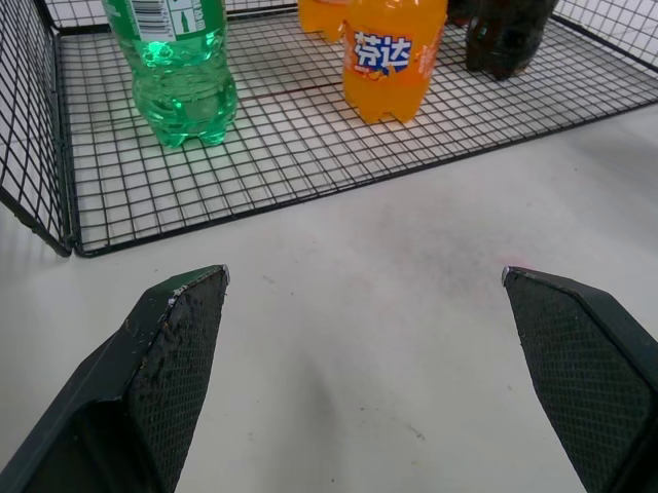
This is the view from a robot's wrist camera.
the depth at the surface at (187, 215)?
a. 37.5 centimeters
b. 21.6 centimeters
Answer:
b
the depth at the surface at (345, 144)?
a. 27.0 centimeters
b. 9.6 centimeters
c. 5.7 centimeters
d. 16.1 centimeters
Answer:
a
the depth at the surface at (60, 74)?
a. 21.4 centimeters
b. 30.4 centimeters
c. 43.3 centimeters
Answer:
b
